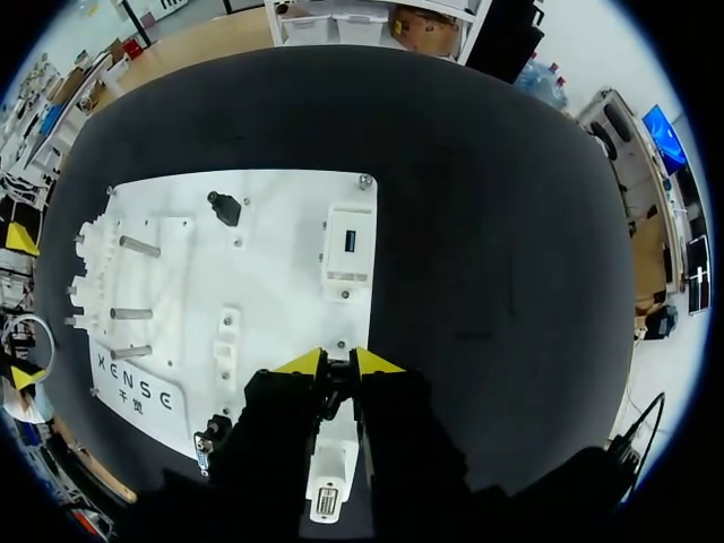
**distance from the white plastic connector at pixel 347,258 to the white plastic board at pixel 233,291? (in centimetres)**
8.2 cm

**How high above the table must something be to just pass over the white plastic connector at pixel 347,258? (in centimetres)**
2.8 cm

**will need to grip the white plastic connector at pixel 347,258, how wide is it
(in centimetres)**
2.6 cm

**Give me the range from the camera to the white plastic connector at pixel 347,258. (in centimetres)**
13.2 cm

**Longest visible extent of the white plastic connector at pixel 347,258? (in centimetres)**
6.0 cm

